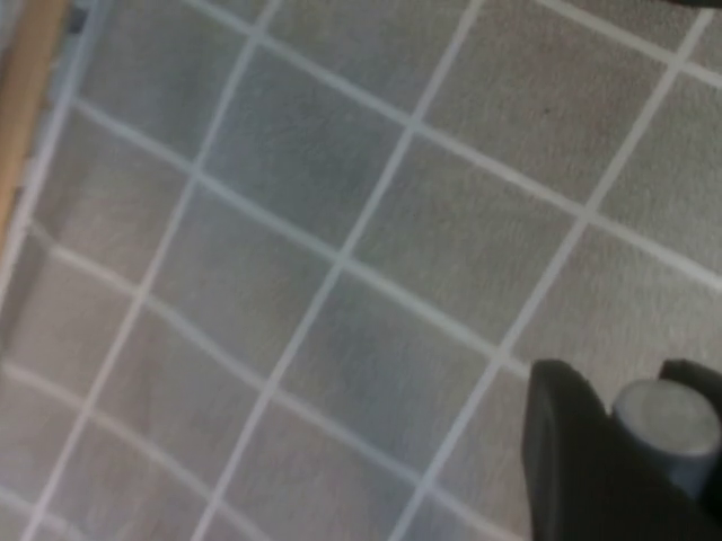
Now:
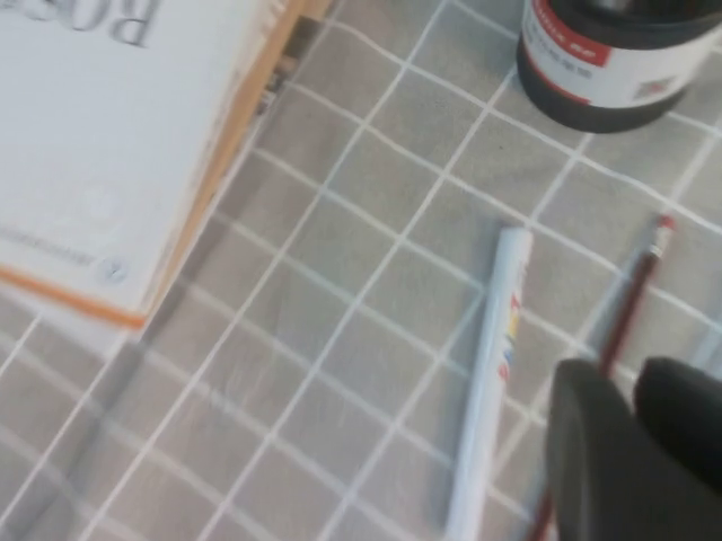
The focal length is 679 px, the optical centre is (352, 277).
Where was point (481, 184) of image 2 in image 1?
[481, 147]
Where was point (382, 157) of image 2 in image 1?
[288, 104]
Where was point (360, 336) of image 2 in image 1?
[285, 443]
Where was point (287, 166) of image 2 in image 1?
[122, 135]
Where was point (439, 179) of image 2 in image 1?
[399, 143]
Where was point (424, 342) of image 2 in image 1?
[395, 454]
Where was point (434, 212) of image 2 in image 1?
[395, 210]
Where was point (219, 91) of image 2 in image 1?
out of view
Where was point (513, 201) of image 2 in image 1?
[550, 178]
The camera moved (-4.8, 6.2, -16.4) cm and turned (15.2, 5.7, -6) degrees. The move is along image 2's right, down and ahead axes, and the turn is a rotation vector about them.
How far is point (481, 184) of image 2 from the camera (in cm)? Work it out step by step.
In image 1: (481, 147)
Lens distortion: small
With the camera's turn undone = (481, 147) rotated by (-15.2, -5.7, 6) degrees = (414, 339)
Shift in y = 339 - 184 = 155 px
Pixels from centre = 339 - 277 = 62 px
Depth = (focal length · move down - pixels from centre · move ahead) / shift = (679 · 6.2 - 62 · (-16.4)) / 155 = (4209.8 - (-1016.8)) / 155 = 5226.6 / 155 = 33.7 cm
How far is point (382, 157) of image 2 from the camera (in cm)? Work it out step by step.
In image 1: (288, 104)
Lens distortion: small
With the camera's turn undone = (288, 104) rotated by (-15.2, -5.7, 6) degrees = (231, 277)
Shift in x = 231 - 382 = -151 px
Pixels from centre = 231 - 352 = -121 px
Depth = (focal length · move right - pixels from centre · move ahead) / shift = (679 · (-4.8) - (-121) · (-16.4)) / (-151) = (-3259.2 - 1984.4) / (-151) = -5243.6 / (-151) = 34.7 cm
